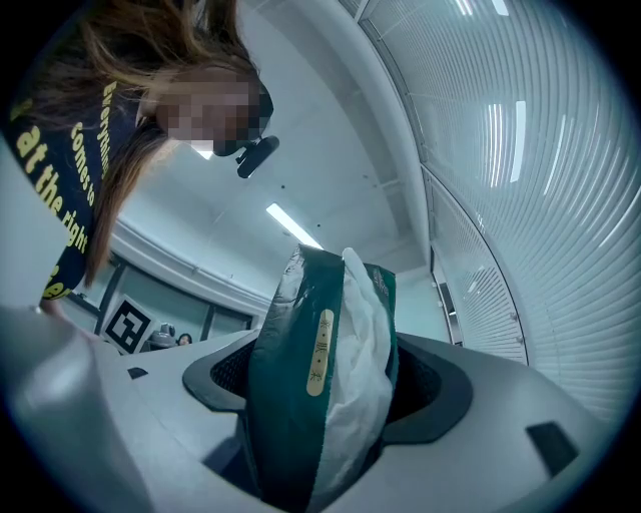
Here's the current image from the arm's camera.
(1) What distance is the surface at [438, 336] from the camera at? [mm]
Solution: About 1798mm from the camera.
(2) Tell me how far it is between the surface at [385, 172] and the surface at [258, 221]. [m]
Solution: Somewhere around 2.398m.
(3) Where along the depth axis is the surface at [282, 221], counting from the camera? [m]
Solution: Roughly 2.143m from the viewpoint.
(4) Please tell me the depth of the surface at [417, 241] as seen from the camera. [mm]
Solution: It's roughly 2780mm from the lens.
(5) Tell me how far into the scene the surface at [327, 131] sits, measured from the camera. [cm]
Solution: 159.3cm from the camera.
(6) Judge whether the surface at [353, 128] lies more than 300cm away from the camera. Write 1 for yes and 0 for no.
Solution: 0
